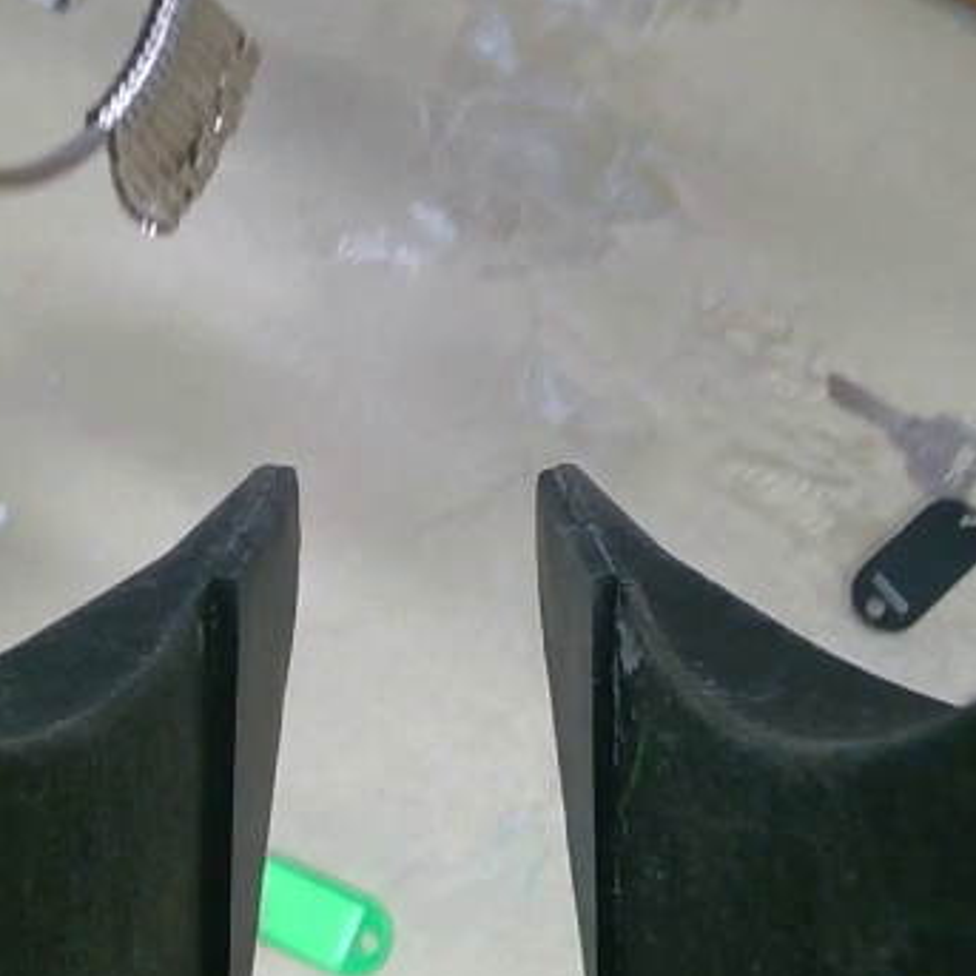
**Question:** If the picture loses rows of pixels from its bottom, does the silver key located at column 948, row 453 outlast the green key located at column 322, row 923?
**Answer:** yes

**Question:** Counting the silver key located at column 948, row 453 and the green key located at column 322, row 923, how many lie further left in the image than the green key located at column 322, row 923: none or one?
**Answer:** none

**Question:** To swap the tag located at column 934, row 553 and the green key located at column 322, row 923, which way should someone at the camera slide the tag located at column 934, row 553, left or right?
**Answer:** left

**Question:** To centre the tag located at column 934, row 553 in a zoomed-in view, which direction should the image itself be dragged, right or left?
**Answer:** left

